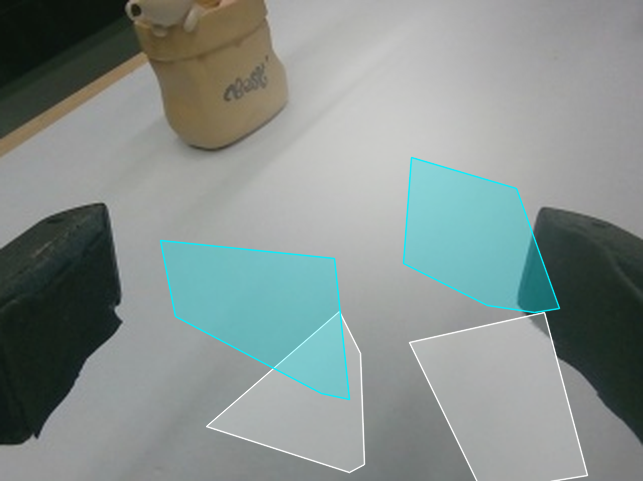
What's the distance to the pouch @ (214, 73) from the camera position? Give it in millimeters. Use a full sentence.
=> The pouch @ (214, 73) is at a depth of 245mm.
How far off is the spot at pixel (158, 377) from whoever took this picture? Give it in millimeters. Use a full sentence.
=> The distance from the camera to the spot at pixel (158, 377) is 169mm.
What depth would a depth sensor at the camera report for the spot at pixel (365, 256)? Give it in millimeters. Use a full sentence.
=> The spot at pixel (365, 256) lies at roughly 193mm from the camera.
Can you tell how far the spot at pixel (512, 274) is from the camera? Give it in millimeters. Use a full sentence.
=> From the lens, the spot at pixel (512, 274) is about 173mm away.
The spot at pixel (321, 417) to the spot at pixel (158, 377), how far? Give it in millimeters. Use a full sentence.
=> The spot at pixel (321, 417) and the spot at pixel (158, 377) are 69mm apart.
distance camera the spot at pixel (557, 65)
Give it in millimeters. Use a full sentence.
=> The range from the camera to the spot at pixel (557, 65) is 270mm.
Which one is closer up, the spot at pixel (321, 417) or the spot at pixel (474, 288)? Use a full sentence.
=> Between the spot at pixel (321, 417) and the spot at pixel (474, 288), the one closer to the camera is the spot at pixel (321, 417).
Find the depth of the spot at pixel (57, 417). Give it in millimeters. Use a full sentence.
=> From the lens, the spot at pixel (57, 417) is about 164mm away.
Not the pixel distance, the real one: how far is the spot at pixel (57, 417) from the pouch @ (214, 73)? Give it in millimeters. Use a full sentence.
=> The direct distance between the spot at pixel (57, 417) and the pouch @ (214, 73) works out to 189mm.
